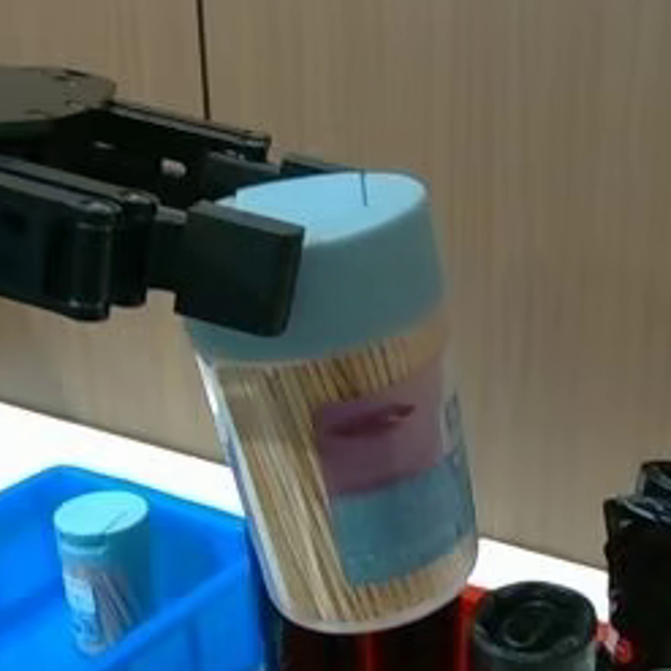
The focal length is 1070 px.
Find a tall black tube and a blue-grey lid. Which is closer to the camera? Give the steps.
Tall black tube: at (533, 631), depth ≈ 33.5 cm
Blue-grey lid: at (93, 517), depth ≈ 56.2 cm
Depths: 33.5 < 56.2
Closer: tall black tube
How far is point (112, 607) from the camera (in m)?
0.566
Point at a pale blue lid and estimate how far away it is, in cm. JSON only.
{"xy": [370, 256], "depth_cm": 18.3}
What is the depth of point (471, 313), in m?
0.668
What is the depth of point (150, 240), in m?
0.172
